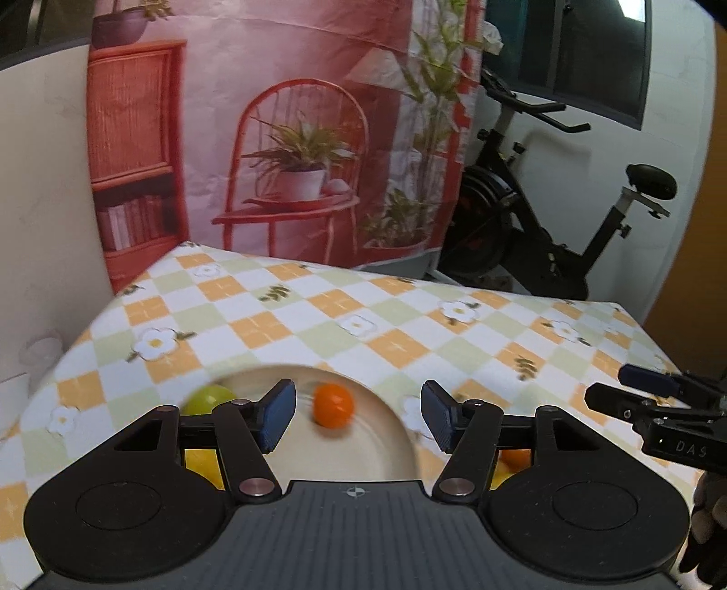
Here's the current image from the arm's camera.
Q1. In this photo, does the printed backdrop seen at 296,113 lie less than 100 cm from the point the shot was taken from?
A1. Yes

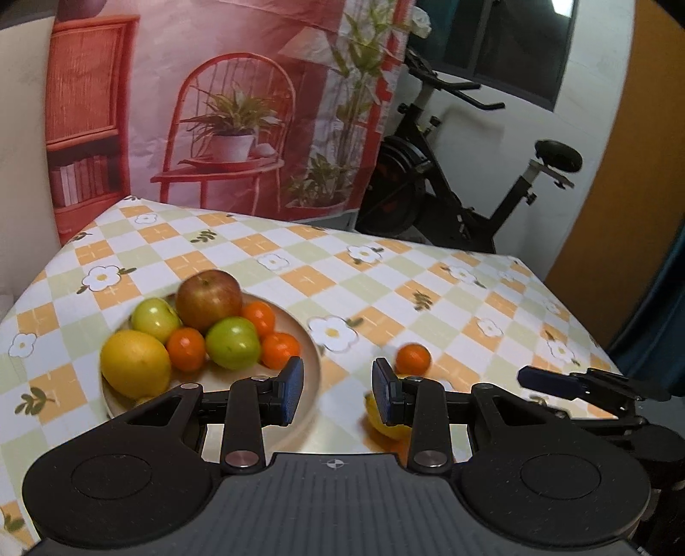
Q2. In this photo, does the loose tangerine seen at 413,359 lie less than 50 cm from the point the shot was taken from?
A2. Yes

